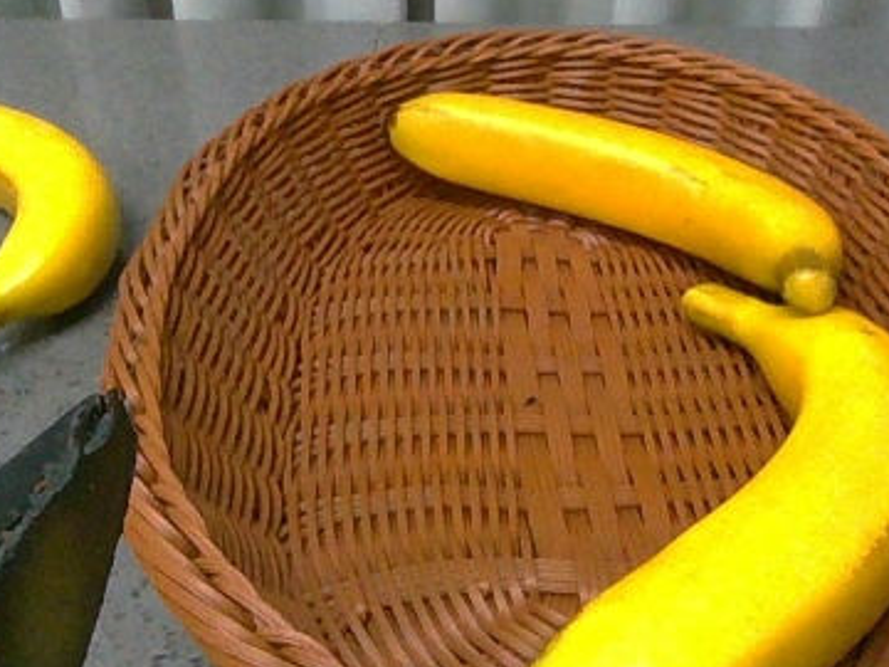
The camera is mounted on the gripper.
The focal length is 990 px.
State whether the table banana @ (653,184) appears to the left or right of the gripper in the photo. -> right
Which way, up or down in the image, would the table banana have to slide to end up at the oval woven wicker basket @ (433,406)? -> down
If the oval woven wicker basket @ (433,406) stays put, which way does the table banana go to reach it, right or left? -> left
